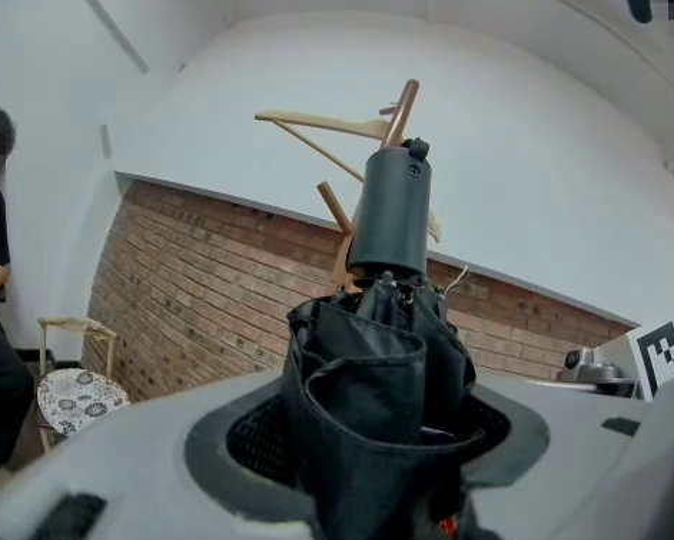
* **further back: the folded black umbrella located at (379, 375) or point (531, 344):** point (531, 344)
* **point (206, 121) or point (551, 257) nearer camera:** point (551, 257)
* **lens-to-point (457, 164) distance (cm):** 63.8
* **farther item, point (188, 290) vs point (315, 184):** point (188, 290)
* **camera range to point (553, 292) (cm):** 52.2
